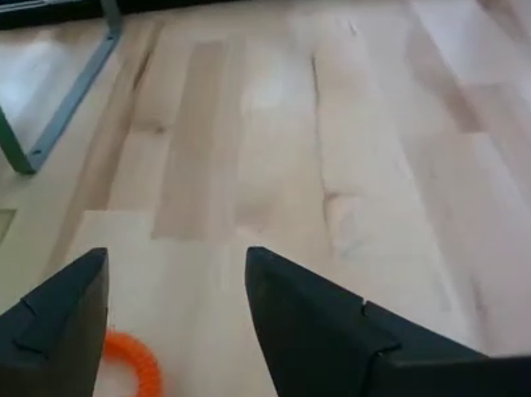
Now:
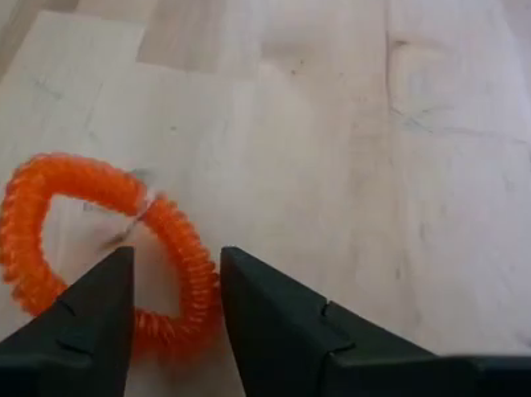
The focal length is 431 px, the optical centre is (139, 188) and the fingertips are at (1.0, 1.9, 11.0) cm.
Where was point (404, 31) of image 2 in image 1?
[334, 186]
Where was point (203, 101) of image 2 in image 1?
[199, 261]
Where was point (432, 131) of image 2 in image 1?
[362, 259]
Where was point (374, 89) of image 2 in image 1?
[318, 234]
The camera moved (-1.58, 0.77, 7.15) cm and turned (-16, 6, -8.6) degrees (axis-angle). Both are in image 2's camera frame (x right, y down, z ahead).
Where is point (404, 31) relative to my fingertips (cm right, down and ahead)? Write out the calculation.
In image 1: (334, 186)
Lens distortion: small
With the camera's turn undone = (334, 186) rotated by (16, -6, 8.6) degrees = (294, 92)
Shift in x = 294 - 404 = -110 px
Pixels from centre = 294 - 139 = 155 px
Depth = (focal length · move right - pixels from centre · move ahead) / shift = (431 · (-1.58) - 155 · 7.15) / (-110) = (-680.98 - 1108.25) / (-110) = -1789.23 / (-110) = 16.3 cm
Right of the camera ≈ 10.2 cm
Down from the camera ≈ -6.0 cm
From the fingertips = (right, down, depth) - fingertips = (10.2, -6.0, 16.3) - (1.0, 1.9, 11.0) = (9.2, -7.9, 5.3) cm
Between the fingers? no
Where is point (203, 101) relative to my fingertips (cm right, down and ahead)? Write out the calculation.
In image 1: (199, 261)
Lens distortion: small
With the camera's turn undone = (199, 261) rotated by (16, -6, 8.6) degrees = (151, 145)
Shift in x = 151 - 203 = -52 px
Pixels from centre = 151 - 139 = 12 px
Depth = (focal length · move right - pixels from centre · move ahead) / shift = (431 · (-1.58) - 12 · 7.15) / (-52) = (-680.98 - 85.8) / (-52) = -766.78 / (-52) = 14.7 cm
Right of the camera = (x - centre x) · depth / focal length = (203 - 139) · 14.7 / 431 = 2.2 cm
Down from the camera = (y - centre y) · depth / focal length = (101 - 188) · 14.7 / 431 = -3.0 cm
From the fingertips = (right, down, depth) - fingertips = (2.2, -3.0, 14.7) - (1.0, 1.9, 11.0) = (1.2, -4.9, 3.7) cm
Between the fingers? no
